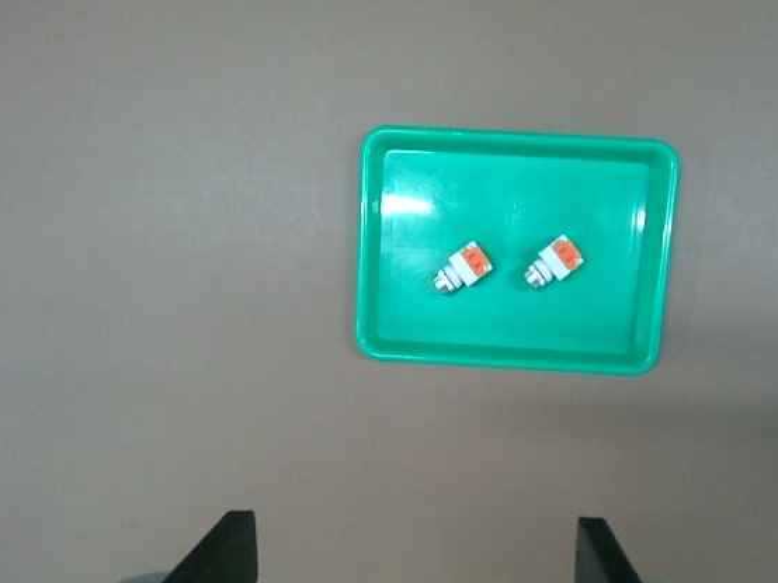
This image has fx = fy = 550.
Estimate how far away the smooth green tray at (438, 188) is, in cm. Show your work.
Real span: about 33.7 cm
Edges: (359, 242), (668, 258)
Span in pixels = sqrt((668 - 359)^2 + (258 - 242)^2) = 309 px
Distance from the camera = focal length * real span / span in pixels = 550 * 33.7 / 309 = 60.0 cm
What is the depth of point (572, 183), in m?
0.60
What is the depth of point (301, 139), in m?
0.60
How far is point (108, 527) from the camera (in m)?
0.68
